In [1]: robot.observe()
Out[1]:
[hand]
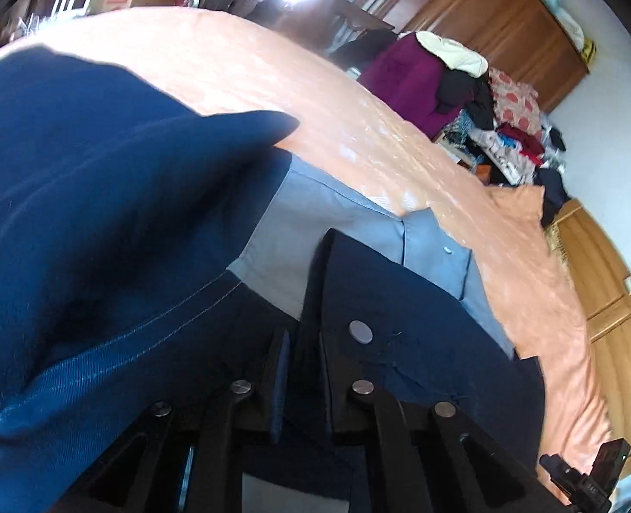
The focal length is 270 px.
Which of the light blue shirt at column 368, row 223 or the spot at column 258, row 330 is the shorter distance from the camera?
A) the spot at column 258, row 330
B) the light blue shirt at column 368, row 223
A
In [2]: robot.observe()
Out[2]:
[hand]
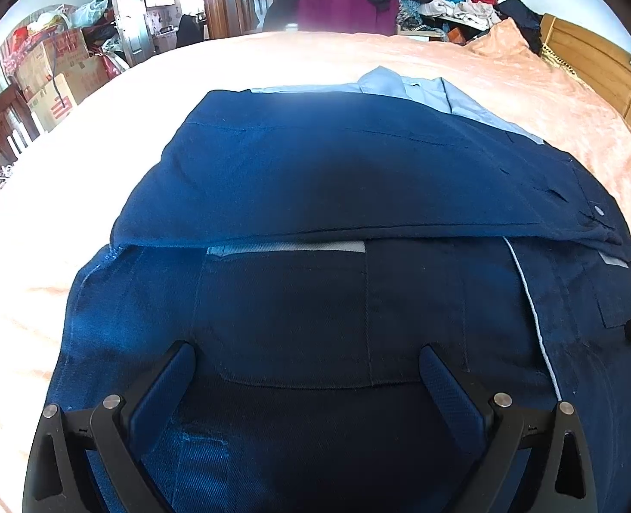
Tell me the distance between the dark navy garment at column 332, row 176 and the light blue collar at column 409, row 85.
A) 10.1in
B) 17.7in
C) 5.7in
A
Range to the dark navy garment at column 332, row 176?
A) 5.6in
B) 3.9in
A
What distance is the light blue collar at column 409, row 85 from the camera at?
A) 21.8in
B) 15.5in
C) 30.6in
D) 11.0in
D
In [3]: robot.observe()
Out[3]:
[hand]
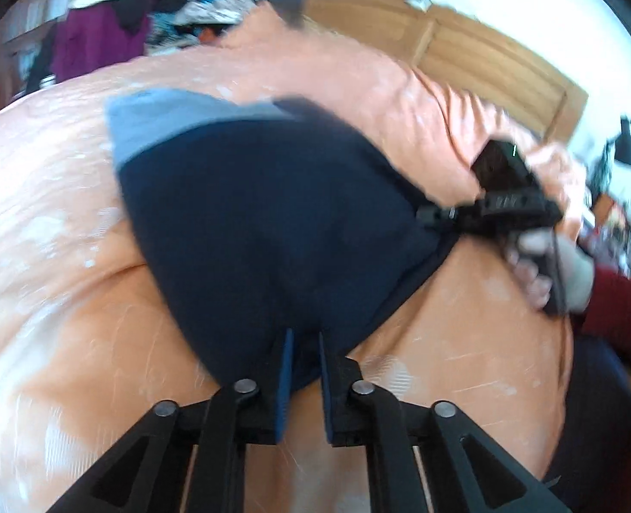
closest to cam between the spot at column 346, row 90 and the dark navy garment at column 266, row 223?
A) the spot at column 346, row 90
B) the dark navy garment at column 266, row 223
B
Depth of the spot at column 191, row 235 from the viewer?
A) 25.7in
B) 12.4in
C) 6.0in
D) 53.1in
C
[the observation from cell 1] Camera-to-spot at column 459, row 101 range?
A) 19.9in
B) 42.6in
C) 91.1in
B
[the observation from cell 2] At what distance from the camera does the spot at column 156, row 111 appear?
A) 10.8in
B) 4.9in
A
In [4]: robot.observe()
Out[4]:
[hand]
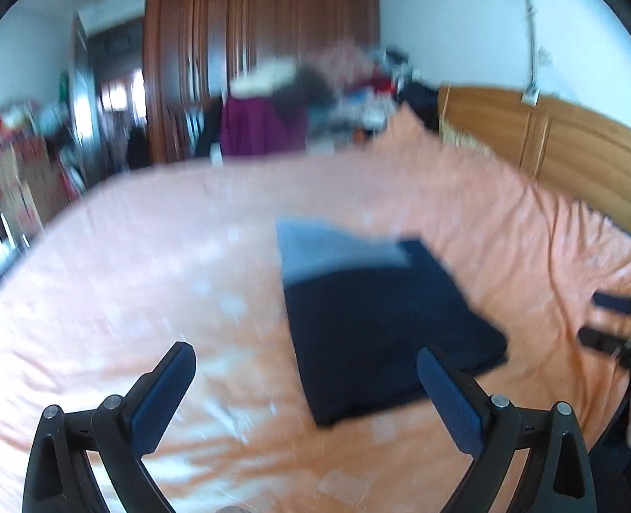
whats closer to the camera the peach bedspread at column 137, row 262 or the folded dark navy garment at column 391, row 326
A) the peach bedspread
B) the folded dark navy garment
B
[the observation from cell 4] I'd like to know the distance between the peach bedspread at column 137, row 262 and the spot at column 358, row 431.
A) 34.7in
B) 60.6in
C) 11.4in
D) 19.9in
D
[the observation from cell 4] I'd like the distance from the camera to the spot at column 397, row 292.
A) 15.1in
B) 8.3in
A
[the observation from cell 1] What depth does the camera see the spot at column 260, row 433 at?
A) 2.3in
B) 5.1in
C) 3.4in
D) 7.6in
A
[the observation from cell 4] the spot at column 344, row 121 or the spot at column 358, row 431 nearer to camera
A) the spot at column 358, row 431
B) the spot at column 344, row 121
A
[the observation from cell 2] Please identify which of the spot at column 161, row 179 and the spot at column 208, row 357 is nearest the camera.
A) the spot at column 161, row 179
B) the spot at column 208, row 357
B
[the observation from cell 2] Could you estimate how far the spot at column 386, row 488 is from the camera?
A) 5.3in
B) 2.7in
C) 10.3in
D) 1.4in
B
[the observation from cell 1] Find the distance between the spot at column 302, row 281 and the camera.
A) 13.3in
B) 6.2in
B
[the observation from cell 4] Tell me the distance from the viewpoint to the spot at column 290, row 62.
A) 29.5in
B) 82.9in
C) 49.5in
C
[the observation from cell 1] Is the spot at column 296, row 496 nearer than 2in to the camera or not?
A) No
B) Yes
A
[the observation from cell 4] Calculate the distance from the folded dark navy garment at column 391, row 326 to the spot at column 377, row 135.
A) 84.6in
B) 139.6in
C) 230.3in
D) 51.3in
D
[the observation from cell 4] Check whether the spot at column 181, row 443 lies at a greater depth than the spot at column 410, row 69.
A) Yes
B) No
B
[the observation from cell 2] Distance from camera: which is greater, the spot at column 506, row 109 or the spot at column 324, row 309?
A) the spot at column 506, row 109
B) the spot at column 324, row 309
A
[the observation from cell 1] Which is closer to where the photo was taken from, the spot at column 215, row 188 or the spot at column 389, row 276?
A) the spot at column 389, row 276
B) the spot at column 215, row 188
B
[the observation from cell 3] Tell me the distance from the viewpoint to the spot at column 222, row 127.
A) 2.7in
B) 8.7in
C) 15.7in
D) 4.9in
B
